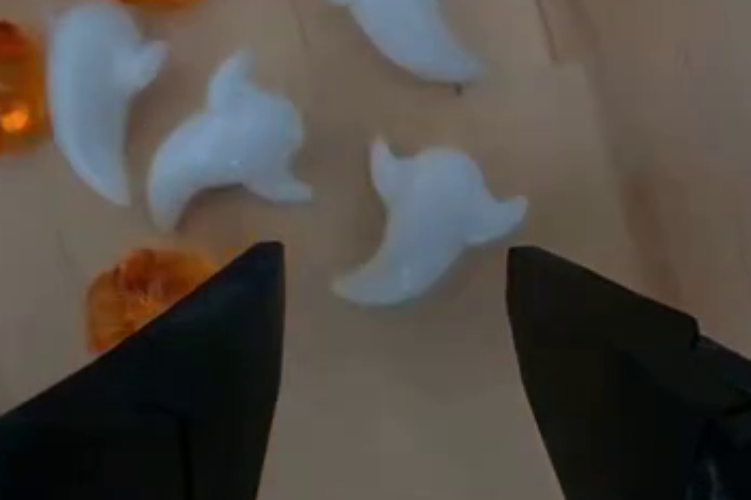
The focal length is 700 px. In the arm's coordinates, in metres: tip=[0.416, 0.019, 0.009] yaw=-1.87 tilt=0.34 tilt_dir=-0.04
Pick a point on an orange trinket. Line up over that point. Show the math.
Orange trinket: at (138, 290)
Going straight down, the gripper lands at: (415, 271)
Error right in the picture ≈ -0.046 m
Error up in the picture ≈ -0.003 m
Picture right, in the arm's axes = (cos(yaw), sin(yaw)) = (cos(-1.87), sin(-1.87)) = (-0.295, -0.956)
Picture up, in the arm's axes = (-sin(yaw), cos(yaw)) = (0.956, -0.295)
Move = error right × picture right + error up × picture up = -0.046 × (-0.295, -0.956) + (-0.003) × (0.956, -0.295) = (0.011, 0.045) m
Goal = tip + move = (0.416, 0.019) + (0.011, 0.045) = (0.427, 0.064) m
Length of the move = √(0.011² + 0.045²) = 0.046 m
Lined up to begin with (within 0.02 m)? 0.046 ≥ 0.02, so no
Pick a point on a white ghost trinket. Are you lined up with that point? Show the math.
White ghost trinket: at (447, 217)
Going straight down, the gripper lands at: (415, 271)
Error right in the picture ≈ 0.005 m
Error up in the picture ≈ 0.010 m
Picture right, in the arm's axes = (cos(yaw), sin(yaw)) = (cos(-1.87), sin(-1.87)) = (-0.295, -0.956)
Picture up, in the arm's axes = (-sin(yaw), cos(yaw)) = (0.956, -0.295)
Move = error right × picture right + error up × picture up = 0.005 × (-0.295, -0.956) + 0.010 × (0.956, -0.295) = (0.008, -0.008) m
Goal = tip + move = (0.416, 0.019) + (0.008, -0.008) = (0.424, 0.011) m
Length of the move = √(0.008² + (-0.008)²) = 0.011 m
Lined up (within 0.02 m)? 0.011 < 0.02, so yes
